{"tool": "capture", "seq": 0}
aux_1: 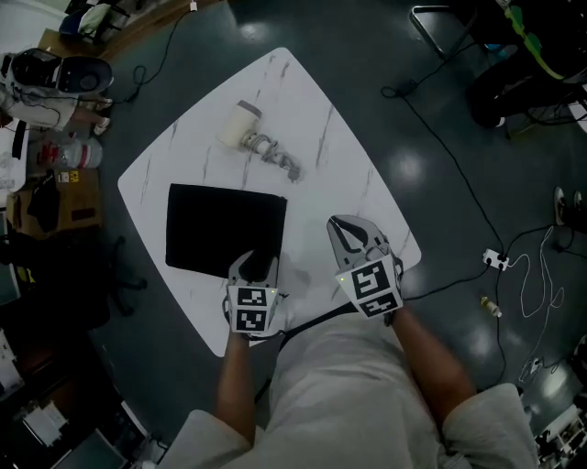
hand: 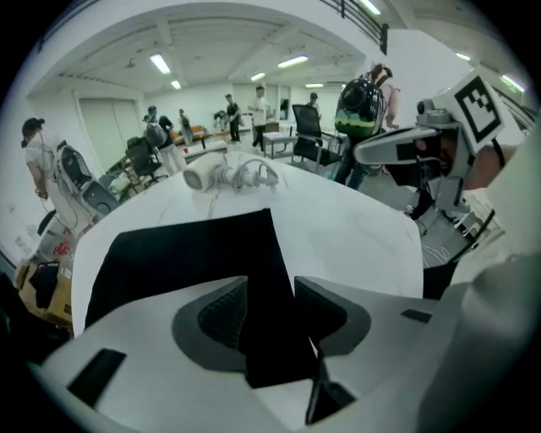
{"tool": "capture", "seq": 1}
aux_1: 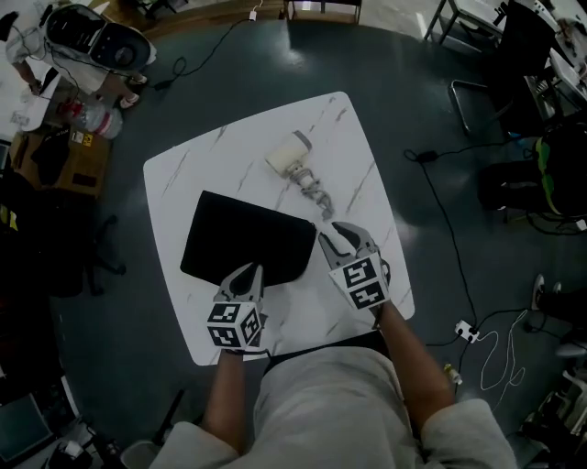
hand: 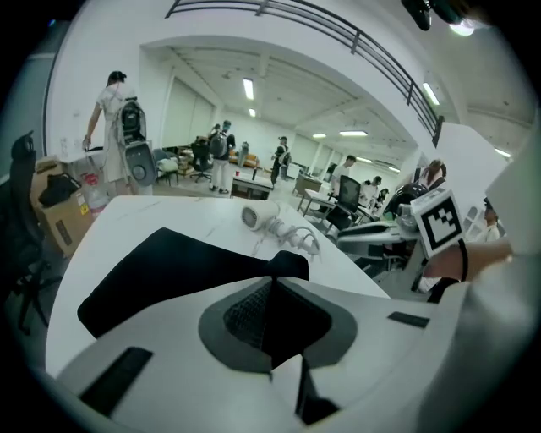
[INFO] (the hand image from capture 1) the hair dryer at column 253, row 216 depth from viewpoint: 0.339 m
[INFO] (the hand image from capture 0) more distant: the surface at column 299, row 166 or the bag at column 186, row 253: The surface at column 299, row 166
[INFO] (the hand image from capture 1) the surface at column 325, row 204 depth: 2.116 m
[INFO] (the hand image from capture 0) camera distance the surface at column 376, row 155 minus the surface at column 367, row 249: -0.073 m
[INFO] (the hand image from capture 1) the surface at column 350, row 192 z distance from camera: 1.525 m
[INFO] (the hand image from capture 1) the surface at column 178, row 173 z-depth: 3.058 m
